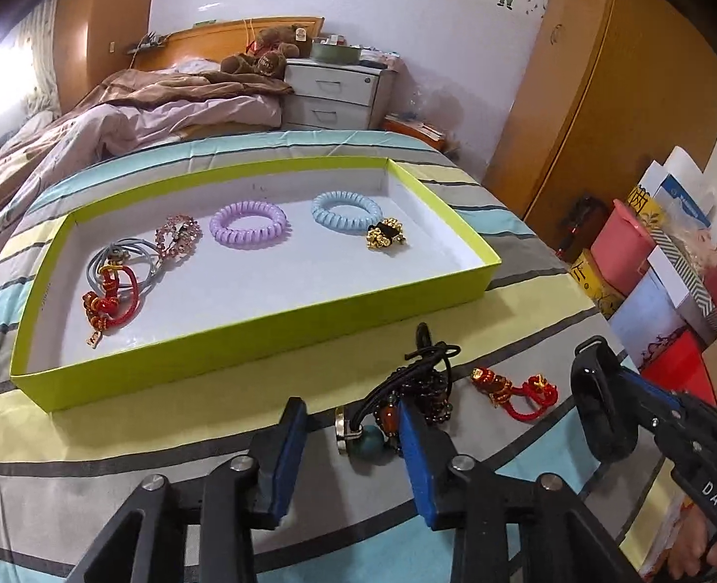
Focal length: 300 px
* **farther one between pixel <530, 417> and pixel <505, 131>:** pixel <505, 131>
* **farther one between pixel <259, 226> and pixel <255, 471>:** pixel <259, 226>
* **farther one between pixel <547, 321> and pixel <489, 185>:** pixel <489, 185>
* **depth of pixel <304, 270> (m):** 0.181
* **Distance (pixel <505, 131>, pixel <489, 185>) (m):** 0.318
* **Euclidean pixel <547, 321>–pixel <255, 471> (m):** 0.216
* **direct distance pixel <304, 270>–pixel <259, 226> (m):** 0.055
